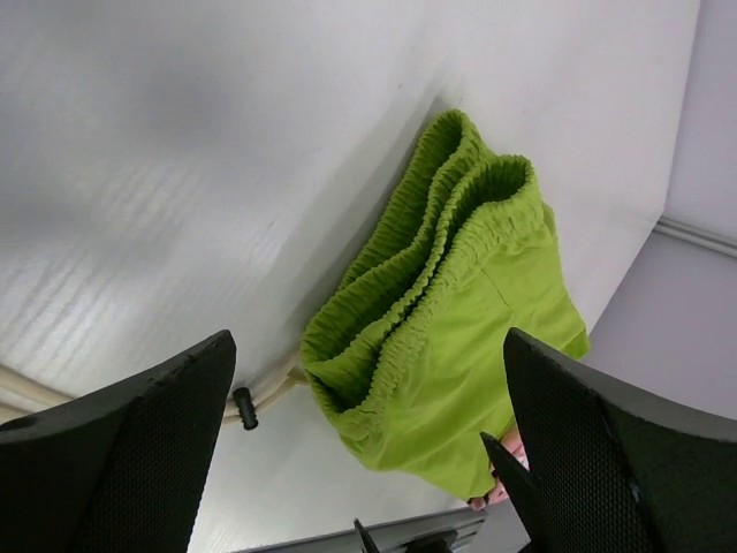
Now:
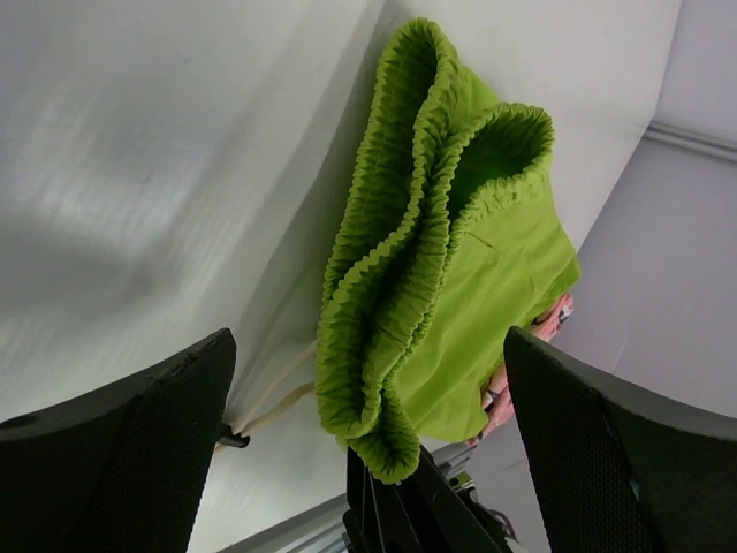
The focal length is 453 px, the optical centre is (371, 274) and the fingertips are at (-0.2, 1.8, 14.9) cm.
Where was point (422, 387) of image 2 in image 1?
[427, 425]
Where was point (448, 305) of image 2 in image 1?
[460, 346]
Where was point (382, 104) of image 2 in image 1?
[418, 162]
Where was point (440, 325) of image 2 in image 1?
[451, 363]
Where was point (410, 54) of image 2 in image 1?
[446, 133]
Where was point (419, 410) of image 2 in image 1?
[424, 446]
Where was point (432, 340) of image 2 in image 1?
[441, 374]
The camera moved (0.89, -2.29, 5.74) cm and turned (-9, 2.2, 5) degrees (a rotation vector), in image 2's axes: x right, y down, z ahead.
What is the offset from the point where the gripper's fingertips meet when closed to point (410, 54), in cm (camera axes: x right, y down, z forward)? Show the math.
Same point in image 1: (446, 133)
Lens distortion: small
Corrected for the turn = (446, 133) rotated by (9, -2.2, -5) degrees = (416, 46)
Disparity in y = 46 - 54 = -8 px, too small to triangulate
Depth by eye ≈ 17.9 cm
Right of the camera = (x - centre x) · depth / focal length = (410 - 371) · 17.9 / 453 = 1.5 cm
Down from the camera = (y - centre y) · depth / focal length = (54 - 274) · 17.9 / 453 = -8.7 cm
Offset = (right, down, depth) - fingertips = (1.5, -8.7, 17.9) - (-0.2, 1.8, 14.9) = (1.7, -10.5, 3.0) cm
Between the fingers? no
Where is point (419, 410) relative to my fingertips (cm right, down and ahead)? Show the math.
Same point in image 1: (424, 446)
Lens distortion: small
Corrected for the turn = (424, 446) rotated by (9, -2.2, -5) degrees = (416, 364)
Disparity in y = 364 - 410 = -46 px
Pixels from centre = 364 - 274 = 90 px
Depth = (focal length · move down - pixels from centre · move ahead) / disparity = (453 · (-2.29) - 90 · 5.74) / (-46) = (-1037.37 - 516.6) / (-46) = -1553.97 / (-46) = 33.8 cm
Right of the camera = (x - centre x) · depth / focal length = (419 - 371) · 33.8 / 453 = 3.6 cm
Down from the camera = (y - centre y) · depth / focal length = (410 - 274) · 33.8 / 453 = 10.1 cm
Offset = (right, down, depth) - fingertips = (3.6, 10.1, 33.8) - (-0.2, 1.8, 14.9) = (3.8, 8.3, 18.9) cm
Between the fingers? no
